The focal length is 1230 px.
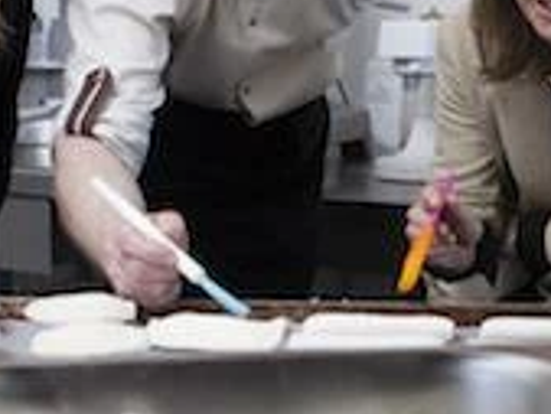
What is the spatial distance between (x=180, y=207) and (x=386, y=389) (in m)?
1.56

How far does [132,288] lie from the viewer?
60.1 inches

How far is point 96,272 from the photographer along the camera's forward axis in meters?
1.76

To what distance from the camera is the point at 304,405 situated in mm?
677

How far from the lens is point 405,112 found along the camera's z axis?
103 inches

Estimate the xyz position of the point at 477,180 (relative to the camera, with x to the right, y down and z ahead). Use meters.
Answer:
(0.31, -0.04, 1.87)

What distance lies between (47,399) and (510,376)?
25 centimetres

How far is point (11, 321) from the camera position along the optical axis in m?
1.45

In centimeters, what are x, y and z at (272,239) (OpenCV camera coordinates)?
(-1, 6, 225)

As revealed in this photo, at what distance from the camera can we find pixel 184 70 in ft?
6.82

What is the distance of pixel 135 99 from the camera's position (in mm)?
1797

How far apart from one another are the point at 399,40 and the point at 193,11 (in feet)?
2.22

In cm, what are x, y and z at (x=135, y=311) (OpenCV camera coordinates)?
(-17, 12, 148)

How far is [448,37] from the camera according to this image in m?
1.89

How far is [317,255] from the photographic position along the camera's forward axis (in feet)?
8.00

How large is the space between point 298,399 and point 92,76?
3.85ft
